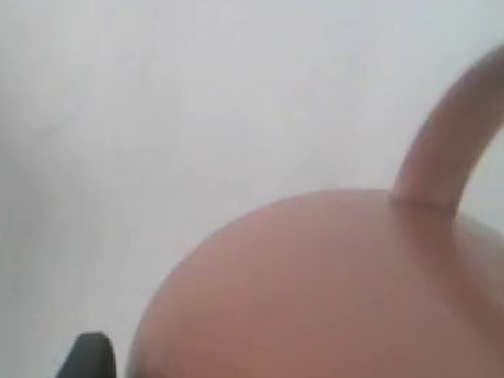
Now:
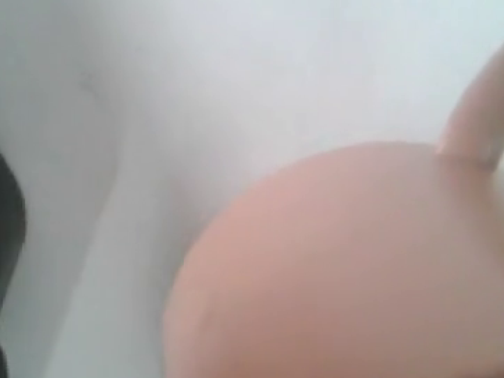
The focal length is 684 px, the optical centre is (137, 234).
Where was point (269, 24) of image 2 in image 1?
[6, 5]
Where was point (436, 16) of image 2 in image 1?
out of view
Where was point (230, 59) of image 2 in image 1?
out of view
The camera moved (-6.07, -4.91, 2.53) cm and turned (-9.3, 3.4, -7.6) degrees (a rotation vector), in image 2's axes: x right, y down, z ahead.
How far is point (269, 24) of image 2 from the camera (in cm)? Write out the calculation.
In image 1: (6, 5)
Lens distortion: small
Without the rotation = (6, 5) rotated by (9.3, -3.4, 7.6) degrees = (-6, -150)
Shift in x = -6 - 269 = -275 px
Pixels from centre = -6 - 137 = -143 px
Depth = (focal length * move right - pixels from centre * move ahead) / shift = (684 * (-6.07) - (-143) * 2.53) / (-275) = (-4151.88 - (-361.79)) / (-275) = -3790.09 / (-275) = 13.8 cm
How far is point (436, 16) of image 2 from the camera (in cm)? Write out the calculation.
In image 1: out of view, so can't triangulate
Estimated depth ≈ 13.6 cm
